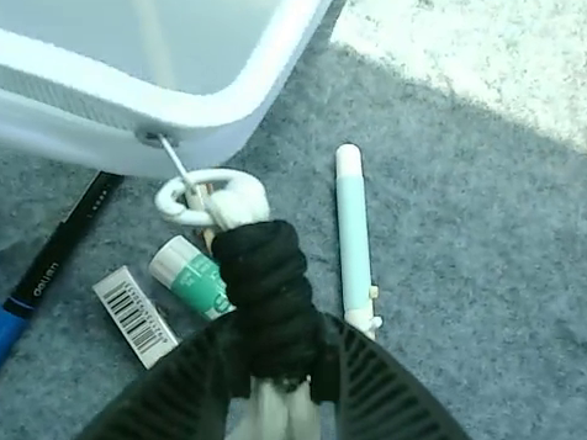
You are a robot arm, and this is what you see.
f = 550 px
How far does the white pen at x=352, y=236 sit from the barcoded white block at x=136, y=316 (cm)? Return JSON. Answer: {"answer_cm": 9.3}
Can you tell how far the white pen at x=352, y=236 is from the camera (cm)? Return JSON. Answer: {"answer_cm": 23.5}
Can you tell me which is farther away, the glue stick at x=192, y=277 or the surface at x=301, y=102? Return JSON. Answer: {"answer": "surface at x=301, y=102"}
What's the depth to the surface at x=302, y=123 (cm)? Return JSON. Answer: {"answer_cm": 25.2}
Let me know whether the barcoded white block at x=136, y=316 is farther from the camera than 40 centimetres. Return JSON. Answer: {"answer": false}
